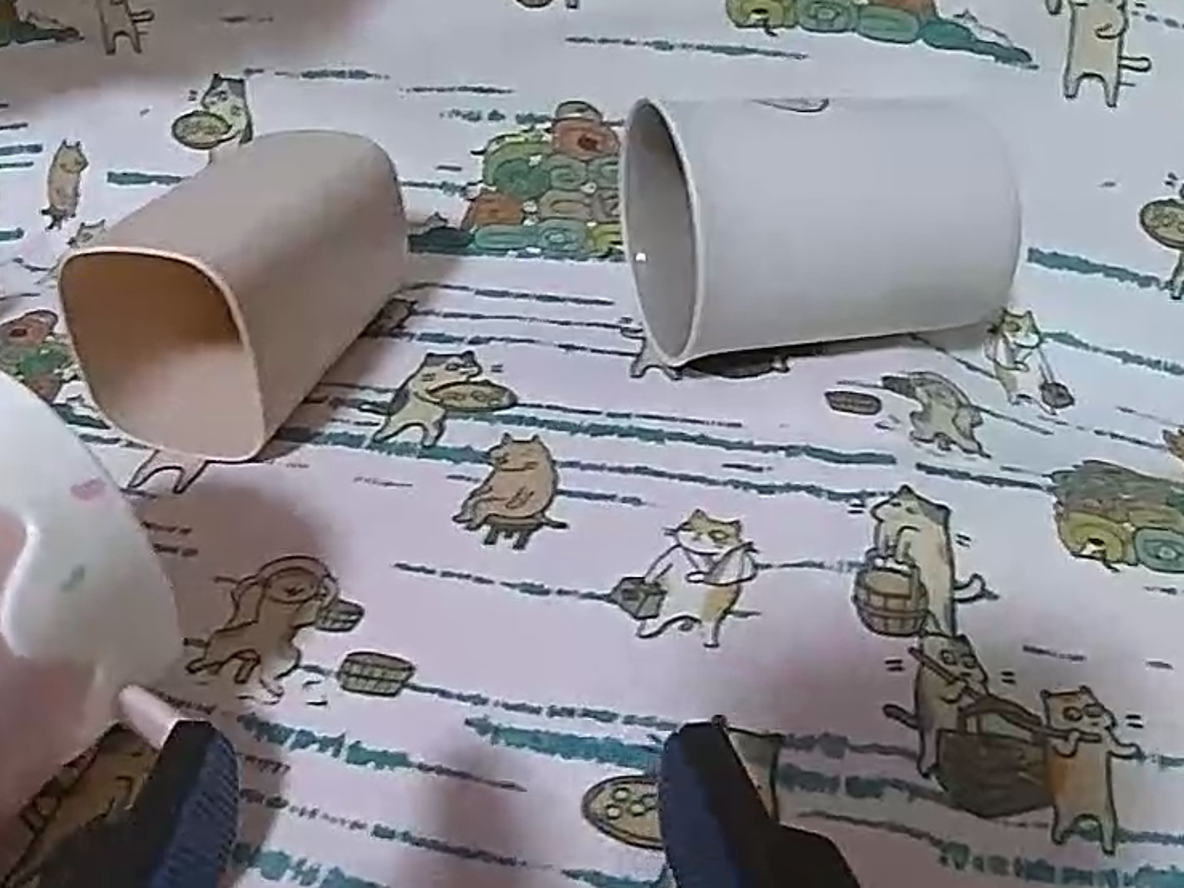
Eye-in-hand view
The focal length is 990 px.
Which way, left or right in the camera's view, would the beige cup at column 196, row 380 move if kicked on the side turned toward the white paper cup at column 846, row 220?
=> left
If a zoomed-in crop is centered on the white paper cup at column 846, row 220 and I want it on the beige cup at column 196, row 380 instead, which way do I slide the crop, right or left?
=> left
